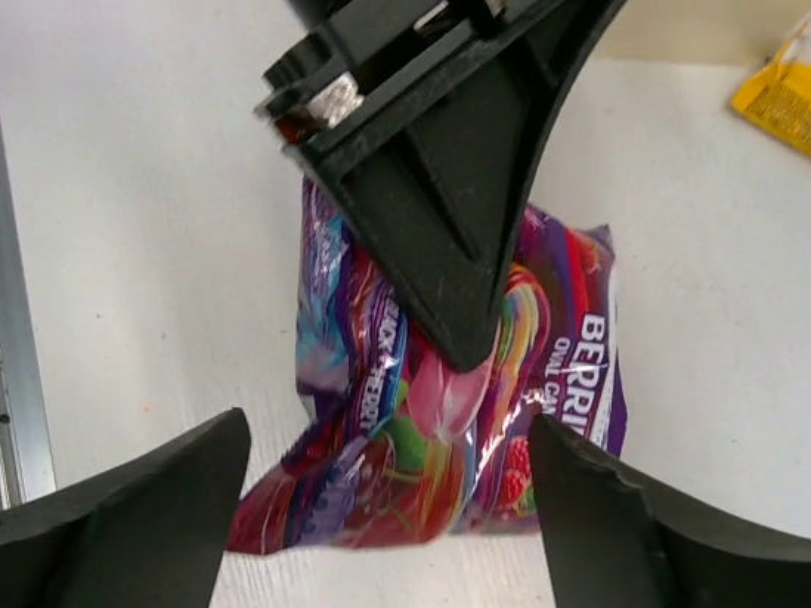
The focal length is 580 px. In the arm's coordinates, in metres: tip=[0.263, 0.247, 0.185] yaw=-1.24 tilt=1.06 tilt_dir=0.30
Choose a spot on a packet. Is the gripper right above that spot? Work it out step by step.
Packet: at (409, 456)
Spot straight below the gripper: (387, 430)
Error right in the image ≈ 0.007 m
Error up in the image ≈ -0.007 m
Image right, in the arm's axes = (cos(yaw), sin(yaw)) = (cos(-1.24), sin(-1.24)) = (0.325, -0.946)
Image up, in the arm's axes = (-sin(yaw), cos(yaw)) = (0.946, 0.325)
Move = error right × image right + error up × image up = 0.007 × (0.325, -0.946) + (-0.007) × (0.946, 0.325) = (-0.004, -0.009) m
New position = tip + move = (0.263, 0.247) + (-0.004, -0.009) = (0.259, 0.238) m
Length of the move = √((-0.004)² + (-0.009)²) = 0.010 m
Lined up (within 0.02 m)? 0.010 < 0.02, so yes
